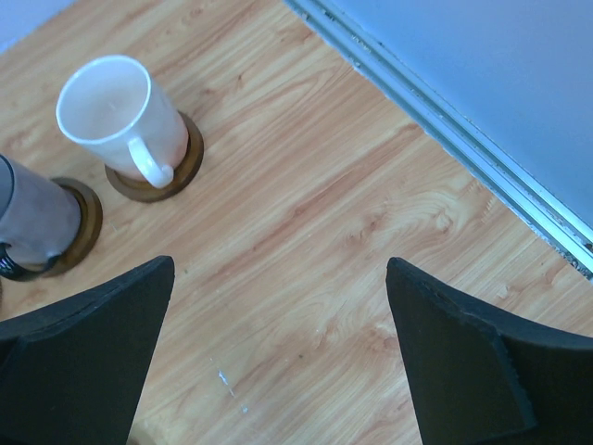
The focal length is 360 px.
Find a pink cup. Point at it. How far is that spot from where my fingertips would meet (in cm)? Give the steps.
Where the fingertips would meet: at (278, 267), depth ≈ 14.9 cm
Pink cup: at (121, 111), depth ≈ 34.7 cm
Forward = object depth - fingertip depth = 34.7 - 14.9 = 19.8 cm
Right of the fingertips ≈ -16.0 cm
Down from the fingertips ≈ -12.4 cm
Distance = sqrt(forward^2 + right^2 + down^2) = sqrt(19.8^2 + (-16.0)^2 + (-12.4)^2) = 28.3 cm
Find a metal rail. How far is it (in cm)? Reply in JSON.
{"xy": [445, 130], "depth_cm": 36.3}
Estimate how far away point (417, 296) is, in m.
0.12
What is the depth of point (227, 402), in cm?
30.7
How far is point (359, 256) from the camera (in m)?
0.33
